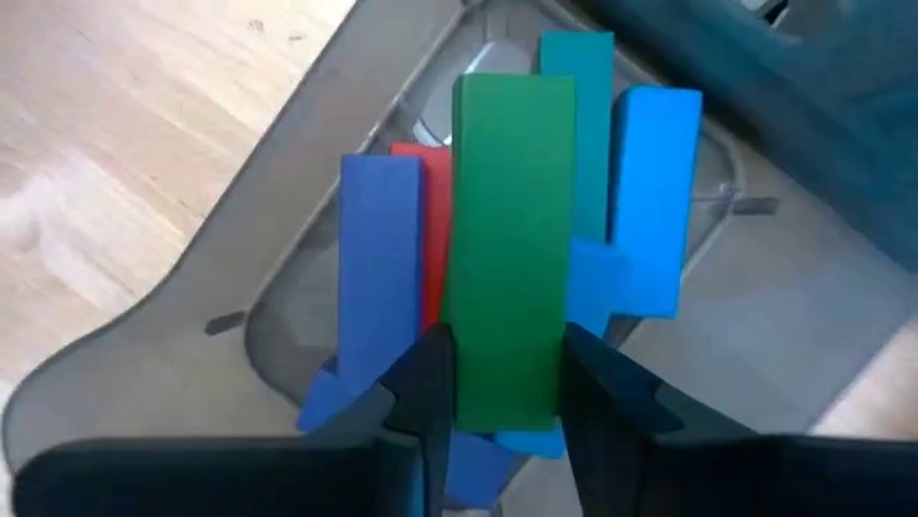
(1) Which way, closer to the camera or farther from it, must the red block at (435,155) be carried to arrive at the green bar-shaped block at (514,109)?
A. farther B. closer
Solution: B.
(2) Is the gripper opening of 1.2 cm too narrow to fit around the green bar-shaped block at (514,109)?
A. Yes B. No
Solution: A.
